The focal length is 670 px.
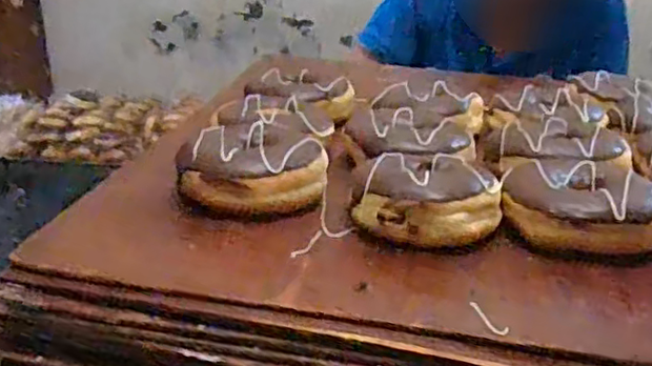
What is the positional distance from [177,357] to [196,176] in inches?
4.96

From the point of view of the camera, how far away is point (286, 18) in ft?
7.25

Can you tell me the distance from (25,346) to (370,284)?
0.616ft

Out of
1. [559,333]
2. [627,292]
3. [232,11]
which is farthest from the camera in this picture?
[232,11]

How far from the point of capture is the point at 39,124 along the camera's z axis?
2074 millimetres

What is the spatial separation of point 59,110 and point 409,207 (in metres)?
1.91

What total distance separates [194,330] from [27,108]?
2.03m

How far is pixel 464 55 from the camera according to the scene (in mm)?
1219

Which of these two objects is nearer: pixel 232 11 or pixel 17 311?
pixel 17 311

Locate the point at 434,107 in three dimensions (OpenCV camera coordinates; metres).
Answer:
(0.093, -0.064, 0.577)

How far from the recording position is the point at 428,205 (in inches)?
15.54

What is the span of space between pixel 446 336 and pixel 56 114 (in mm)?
1986

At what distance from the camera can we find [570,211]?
397 mm

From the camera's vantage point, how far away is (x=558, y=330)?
1.085ft

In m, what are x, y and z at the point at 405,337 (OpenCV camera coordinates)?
(0.038, 0.074, 0.328)

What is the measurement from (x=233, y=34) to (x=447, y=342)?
2.03 metres

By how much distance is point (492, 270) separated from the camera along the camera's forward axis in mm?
390

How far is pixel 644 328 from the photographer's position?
0.34 m

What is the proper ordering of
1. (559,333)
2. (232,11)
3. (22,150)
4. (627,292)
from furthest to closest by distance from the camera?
(232,11), (22,150), (627,292), (559,333)

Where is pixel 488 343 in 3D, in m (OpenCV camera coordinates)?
(0.078, 0.077, 0.325)

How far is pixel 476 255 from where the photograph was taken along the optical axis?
40.7 cm

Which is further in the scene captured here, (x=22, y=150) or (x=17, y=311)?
(x=22, y=150)

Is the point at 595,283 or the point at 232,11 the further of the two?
the point at 232,11
